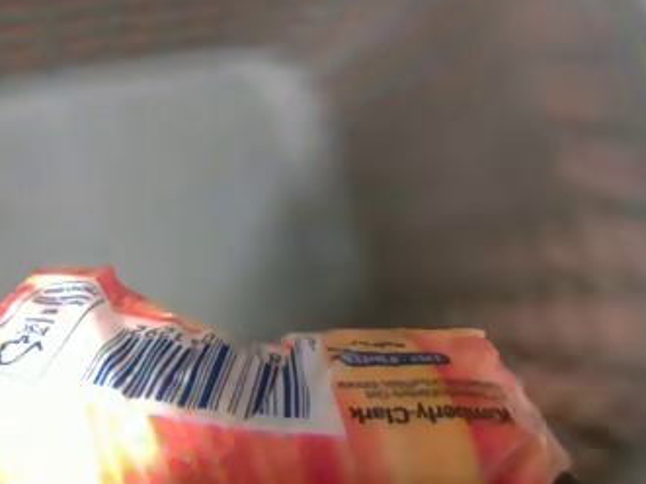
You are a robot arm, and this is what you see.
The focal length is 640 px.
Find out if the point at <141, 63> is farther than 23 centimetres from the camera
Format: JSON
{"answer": true}
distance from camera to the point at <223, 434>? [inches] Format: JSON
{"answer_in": 2.5}
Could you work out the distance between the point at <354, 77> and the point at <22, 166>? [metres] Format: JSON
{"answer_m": 0.218}
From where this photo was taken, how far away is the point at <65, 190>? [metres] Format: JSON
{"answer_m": 0.391}
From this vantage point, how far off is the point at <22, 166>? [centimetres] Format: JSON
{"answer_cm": 38.1}
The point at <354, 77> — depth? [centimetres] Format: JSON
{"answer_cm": 40.1}
